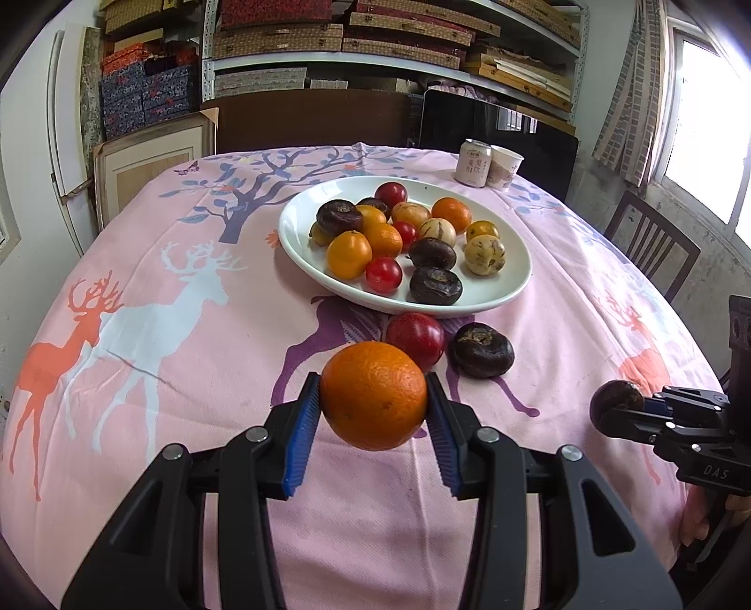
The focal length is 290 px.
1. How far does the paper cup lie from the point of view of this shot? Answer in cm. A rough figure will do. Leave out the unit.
48
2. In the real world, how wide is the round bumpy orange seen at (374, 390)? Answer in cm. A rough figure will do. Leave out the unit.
4
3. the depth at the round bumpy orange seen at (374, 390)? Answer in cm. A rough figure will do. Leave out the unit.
10
